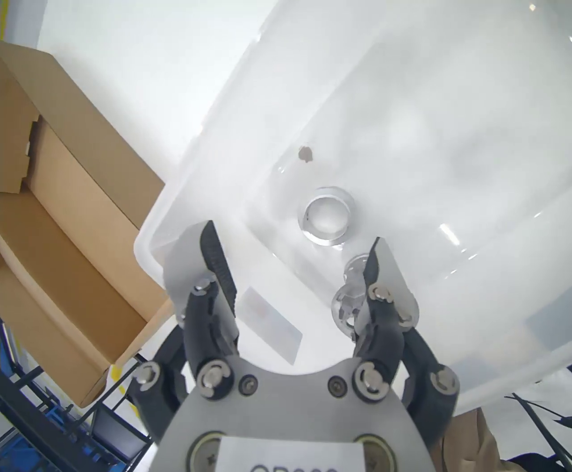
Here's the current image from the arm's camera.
The point at x=194, y=14 sits 15.0 cm from the camera.
Of the point at x=256, y=17 and the point at x=455, y=263, the one sitting further away is the point at x=455, y=263.
From where the picture was taken, the point at x=277, y=213 is about 18.7 cm away.
Of the point at x=434, y=95 and the point at x=448, y=217, the one in front from the camera's view is the point at x=434, y=95.
The z-distance from the camera to the point at x=318, y=149 is 16.1 cm.
